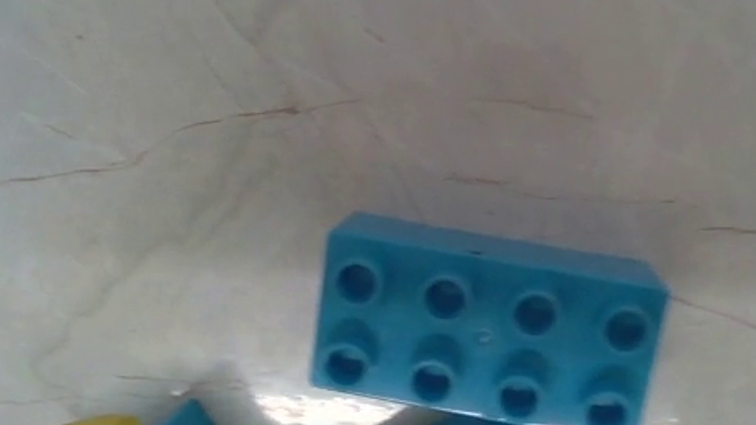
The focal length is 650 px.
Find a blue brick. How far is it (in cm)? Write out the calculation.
Pixel: (521, 332)
Opposite edges: (323, 297), (653, 355)
Size in the image = sqrt((653 - 323)^2 + (355 - 297)^2) = 335 px
Actual size ≈ 6.1 cm
Distance from the camera = focal length * actual size / size in the image = 650 * 6.1 / 335 = 11.8 cm
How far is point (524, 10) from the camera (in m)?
0.127
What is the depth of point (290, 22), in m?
0.131
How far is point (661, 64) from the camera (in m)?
0.127
